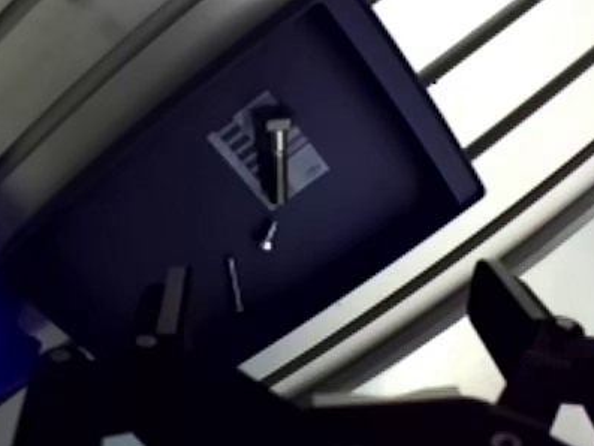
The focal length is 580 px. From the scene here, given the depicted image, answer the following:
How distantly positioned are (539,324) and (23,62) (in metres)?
0.235

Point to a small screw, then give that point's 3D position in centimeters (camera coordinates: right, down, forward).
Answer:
(270, 237), at (-1.3, 0.7, 28.5)

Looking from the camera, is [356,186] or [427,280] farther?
[427,280]

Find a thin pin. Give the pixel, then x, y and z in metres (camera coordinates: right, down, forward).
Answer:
(234, 285), at (-0.033, 0.032, 0.297)

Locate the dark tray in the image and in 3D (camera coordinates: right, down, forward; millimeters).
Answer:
(389, 114), at (45, -52, 270)

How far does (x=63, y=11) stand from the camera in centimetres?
22.8

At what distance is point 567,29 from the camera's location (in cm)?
27.0

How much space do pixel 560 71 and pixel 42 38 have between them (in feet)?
0.861

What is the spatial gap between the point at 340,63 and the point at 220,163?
7.3 centimetres

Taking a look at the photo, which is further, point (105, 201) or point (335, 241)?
point (335, 241)

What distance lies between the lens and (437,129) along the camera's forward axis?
253mm

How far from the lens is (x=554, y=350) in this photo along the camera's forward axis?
0.120 m

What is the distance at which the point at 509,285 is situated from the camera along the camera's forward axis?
0.154 metres

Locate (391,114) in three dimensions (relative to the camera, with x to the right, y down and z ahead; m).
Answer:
(0.046, -0.052, 0.270)

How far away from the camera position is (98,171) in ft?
0.781

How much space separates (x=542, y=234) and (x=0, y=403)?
36.0cm

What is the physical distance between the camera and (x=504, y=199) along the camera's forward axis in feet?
1.022

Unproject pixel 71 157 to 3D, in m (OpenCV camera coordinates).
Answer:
(-0.109, -0.032, 0.263)

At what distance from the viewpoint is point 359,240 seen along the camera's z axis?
0.299 m

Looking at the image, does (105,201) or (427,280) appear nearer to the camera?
(105,201)
